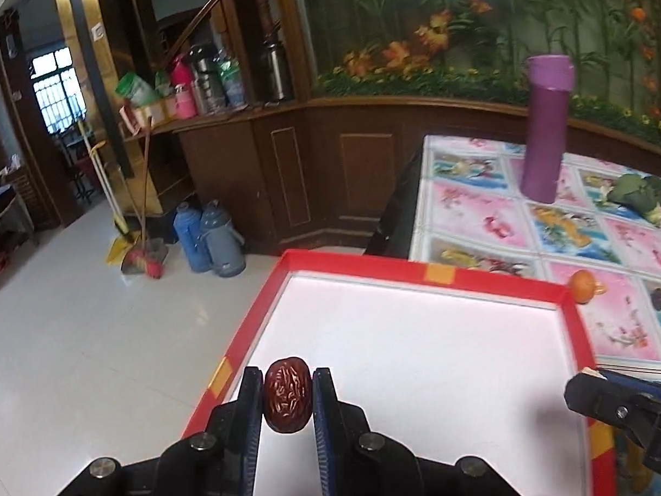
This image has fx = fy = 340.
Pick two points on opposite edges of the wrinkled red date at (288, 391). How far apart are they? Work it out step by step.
Physical size: about 2.7 cm
Opposite edges: (288, 357), (288, 433)
Size in pixels = 433 - 357 = 76 px
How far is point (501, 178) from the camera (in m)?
0.437
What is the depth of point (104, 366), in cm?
134.3
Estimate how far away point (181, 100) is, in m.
1.404
